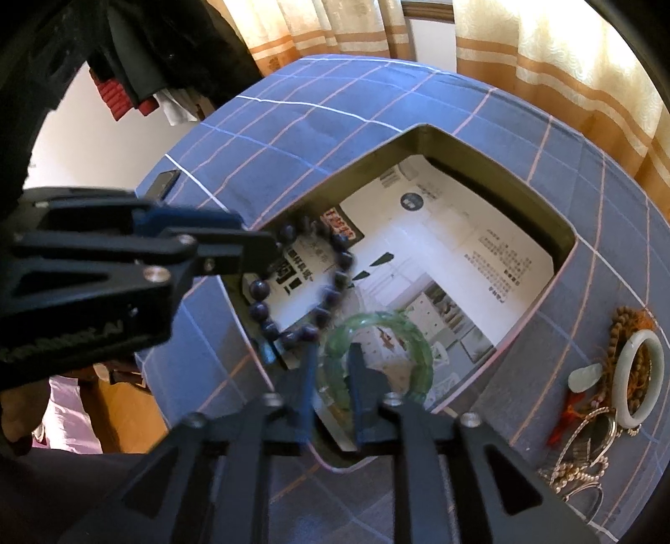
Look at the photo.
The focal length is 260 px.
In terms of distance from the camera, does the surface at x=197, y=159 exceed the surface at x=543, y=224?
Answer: Yes.
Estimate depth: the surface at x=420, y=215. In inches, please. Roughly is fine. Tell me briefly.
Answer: About 7 in from the camera.
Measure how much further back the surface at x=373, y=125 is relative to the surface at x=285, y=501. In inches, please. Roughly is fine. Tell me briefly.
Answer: 4 in farther.
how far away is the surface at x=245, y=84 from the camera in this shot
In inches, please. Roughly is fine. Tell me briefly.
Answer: 31 in or so.
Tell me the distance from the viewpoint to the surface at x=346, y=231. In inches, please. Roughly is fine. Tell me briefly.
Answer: Close to 8 in.
